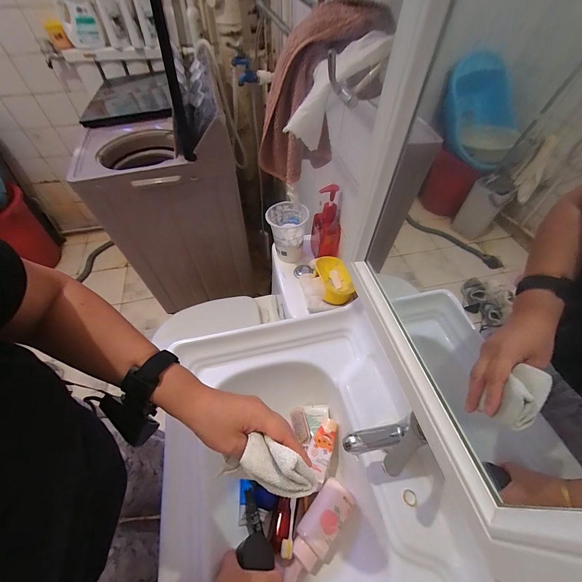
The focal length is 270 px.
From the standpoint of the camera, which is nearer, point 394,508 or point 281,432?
point 281,432

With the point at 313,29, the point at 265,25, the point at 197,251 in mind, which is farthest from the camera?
the point at 197,251

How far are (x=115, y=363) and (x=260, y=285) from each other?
1.395 meters

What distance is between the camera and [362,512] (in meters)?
0.525

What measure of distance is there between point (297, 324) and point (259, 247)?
135.8cm

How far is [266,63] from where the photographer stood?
1.139 meters

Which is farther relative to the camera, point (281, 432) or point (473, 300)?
point (473, 300)

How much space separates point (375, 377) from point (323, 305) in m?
0.223

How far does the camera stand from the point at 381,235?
1.302 meters

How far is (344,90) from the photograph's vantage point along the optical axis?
28.4cm

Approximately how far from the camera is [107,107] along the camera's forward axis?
62.64 inches

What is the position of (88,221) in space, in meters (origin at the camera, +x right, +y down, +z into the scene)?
(-1.618, -0.557, 2.176)

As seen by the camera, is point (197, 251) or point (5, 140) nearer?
point (197, 251)

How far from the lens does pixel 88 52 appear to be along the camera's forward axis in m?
1.397

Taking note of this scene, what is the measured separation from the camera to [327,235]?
770 mm

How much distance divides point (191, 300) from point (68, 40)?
1.446 metres

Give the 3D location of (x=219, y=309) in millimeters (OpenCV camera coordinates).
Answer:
(-294, 75, 1126)

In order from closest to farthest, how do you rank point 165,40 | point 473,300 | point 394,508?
1. point 394,508
2. point 165,40
3. point 473,300

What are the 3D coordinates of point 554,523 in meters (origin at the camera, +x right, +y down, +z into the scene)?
(0.154, 0.136, 0.159)

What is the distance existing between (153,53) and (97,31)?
0.848ft

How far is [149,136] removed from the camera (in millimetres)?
1080

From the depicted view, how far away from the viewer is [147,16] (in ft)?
4.180

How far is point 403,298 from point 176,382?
600 millimetres
